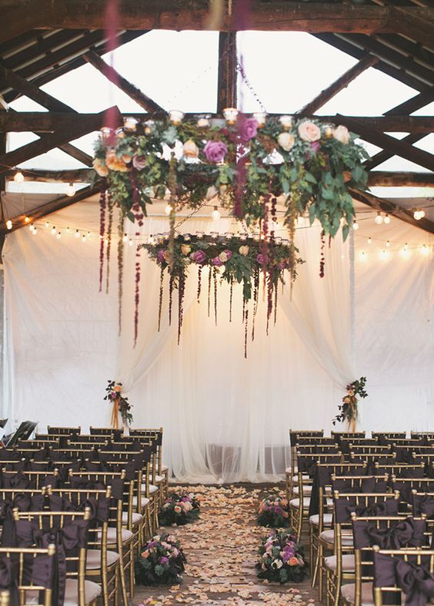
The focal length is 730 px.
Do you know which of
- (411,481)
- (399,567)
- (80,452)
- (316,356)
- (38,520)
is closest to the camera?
(399,567)

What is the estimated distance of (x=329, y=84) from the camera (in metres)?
10.1

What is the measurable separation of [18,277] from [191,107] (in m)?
4.00

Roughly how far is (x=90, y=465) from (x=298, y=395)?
19.2 feet

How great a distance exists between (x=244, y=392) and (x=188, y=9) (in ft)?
21.5

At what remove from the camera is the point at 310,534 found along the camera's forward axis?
645cm

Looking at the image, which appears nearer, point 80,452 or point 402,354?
point 80,452

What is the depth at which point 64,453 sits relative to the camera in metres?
7.46

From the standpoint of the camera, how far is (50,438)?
922 centimetres

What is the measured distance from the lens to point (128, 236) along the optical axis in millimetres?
11820

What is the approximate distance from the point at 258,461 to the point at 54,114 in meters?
6.10

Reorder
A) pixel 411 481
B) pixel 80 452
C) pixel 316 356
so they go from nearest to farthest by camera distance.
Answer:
pixel 411 481 < pixel 80 452 < pixel 316 356

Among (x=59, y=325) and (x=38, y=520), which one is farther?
(x=59, y=325)

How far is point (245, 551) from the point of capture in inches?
278

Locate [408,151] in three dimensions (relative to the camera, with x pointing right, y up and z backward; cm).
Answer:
(247, 196, -944)

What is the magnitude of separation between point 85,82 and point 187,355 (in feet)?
14.7

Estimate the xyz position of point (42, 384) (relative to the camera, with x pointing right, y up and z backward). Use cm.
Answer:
(-285, -134, -1195)

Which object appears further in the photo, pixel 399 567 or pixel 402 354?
pixel 402 354

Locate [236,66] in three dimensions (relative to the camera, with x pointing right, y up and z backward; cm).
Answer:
(15, 177, -545)

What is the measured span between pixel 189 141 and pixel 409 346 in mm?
8492

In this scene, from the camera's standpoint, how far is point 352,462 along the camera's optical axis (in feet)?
22.6

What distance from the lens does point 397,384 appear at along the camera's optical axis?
39.5 ft

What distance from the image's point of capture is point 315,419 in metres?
11.7
